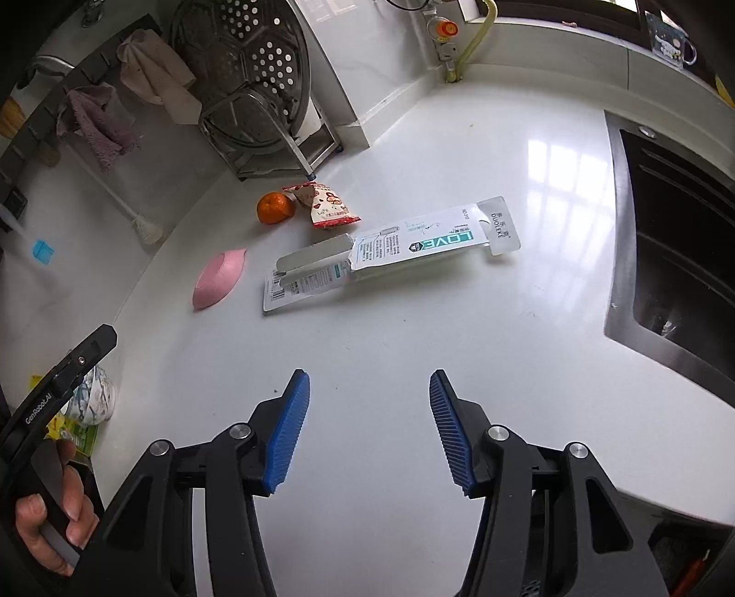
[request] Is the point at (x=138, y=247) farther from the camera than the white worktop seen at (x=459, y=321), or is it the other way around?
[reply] The point at (x=138, y=247)
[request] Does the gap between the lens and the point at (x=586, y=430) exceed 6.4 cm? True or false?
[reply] True
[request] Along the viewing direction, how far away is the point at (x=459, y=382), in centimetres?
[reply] Approx. 17.6 cm
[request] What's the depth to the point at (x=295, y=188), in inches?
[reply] Approx. 12.2 in
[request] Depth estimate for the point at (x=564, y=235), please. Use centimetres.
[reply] Approx. 19.4 cm
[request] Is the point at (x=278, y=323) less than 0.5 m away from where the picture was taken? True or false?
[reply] True
